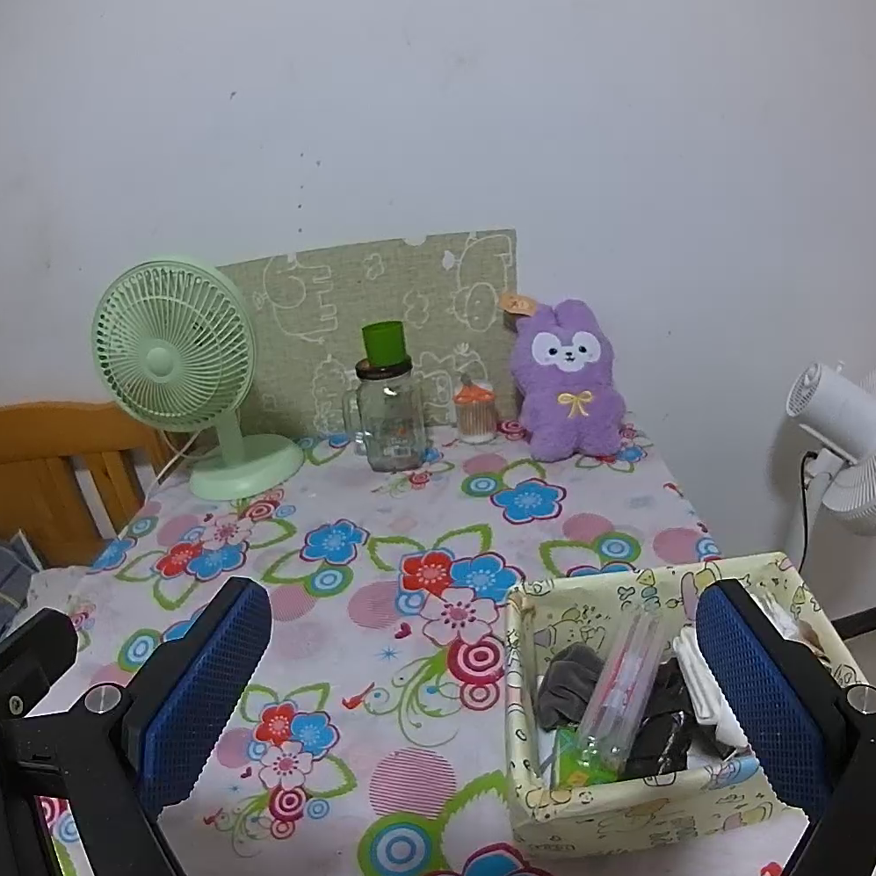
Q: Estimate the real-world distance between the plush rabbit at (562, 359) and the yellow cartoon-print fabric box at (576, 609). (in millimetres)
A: about 409 millimetres
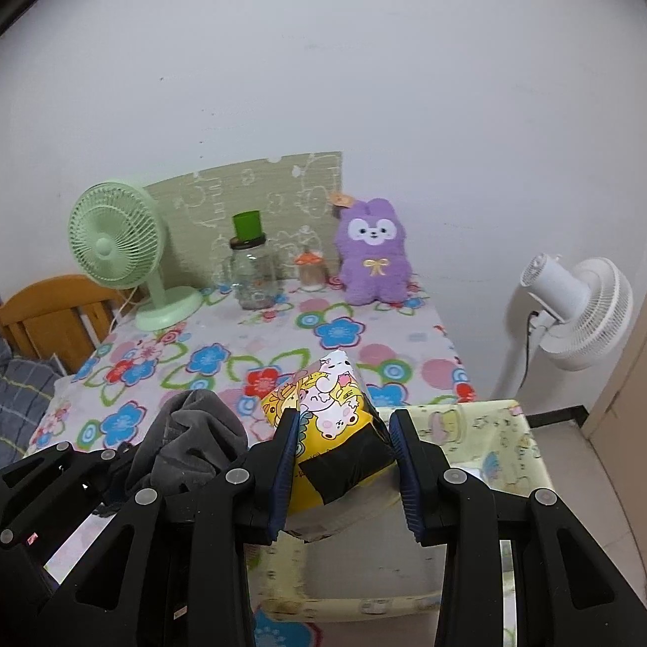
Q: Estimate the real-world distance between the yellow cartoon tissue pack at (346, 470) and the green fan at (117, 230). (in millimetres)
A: about 532 millimetres
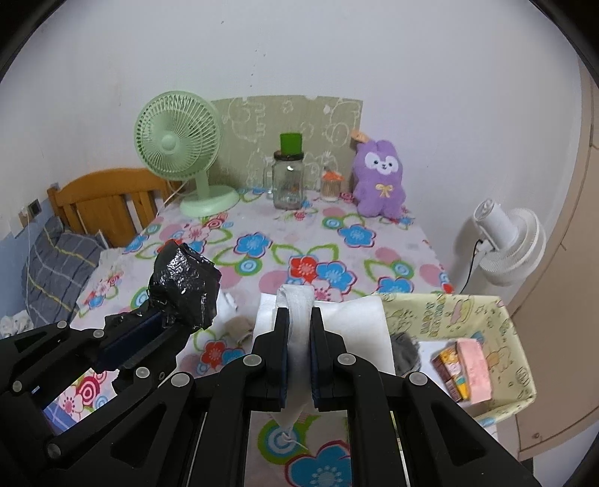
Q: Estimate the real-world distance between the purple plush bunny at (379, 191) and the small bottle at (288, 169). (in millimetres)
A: about 223 millimetres
